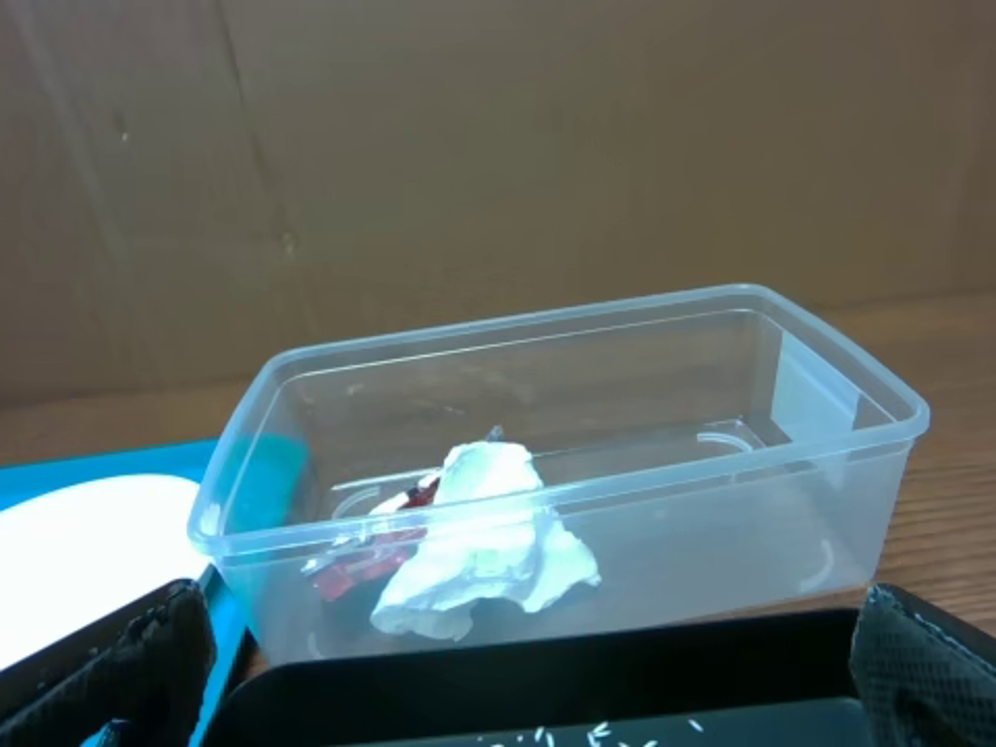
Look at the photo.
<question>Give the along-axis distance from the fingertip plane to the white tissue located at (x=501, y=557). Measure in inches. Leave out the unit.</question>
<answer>6.1</answer>
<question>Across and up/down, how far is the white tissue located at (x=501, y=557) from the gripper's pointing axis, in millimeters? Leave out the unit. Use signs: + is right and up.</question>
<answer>(-13, -120)</answer>
